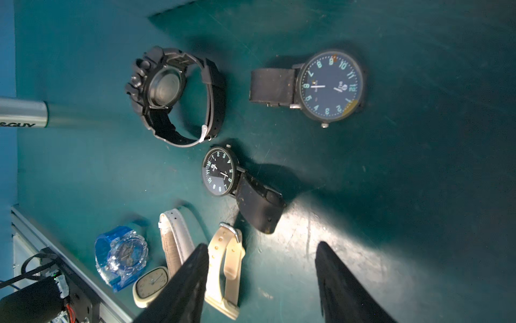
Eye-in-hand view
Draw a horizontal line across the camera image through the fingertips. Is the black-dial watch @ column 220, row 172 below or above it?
The black-dial watch @ column 220, row 172 appears above the fingertips in the camera image.
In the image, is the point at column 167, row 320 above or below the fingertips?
The point at column 167, row 320 appears below the fingertips in the image.
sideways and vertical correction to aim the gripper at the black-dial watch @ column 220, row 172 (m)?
0.032 m left and 0.008 m up.
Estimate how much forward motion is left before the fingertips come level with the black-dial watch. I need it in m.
About 0.067 m, forward only.
